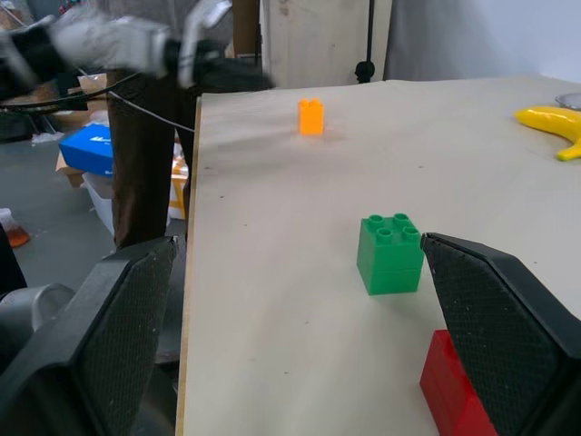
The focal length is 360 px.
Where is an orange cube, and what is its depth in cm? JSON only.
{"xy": [311, 111], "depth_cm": 48.2}
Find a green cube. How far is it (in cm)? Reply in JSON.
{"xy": [390, 254], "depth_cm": 21.1}
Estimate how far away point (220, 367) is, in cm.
18.5
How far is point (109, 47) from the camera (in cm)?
40.9
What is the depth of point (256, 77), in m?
0.44
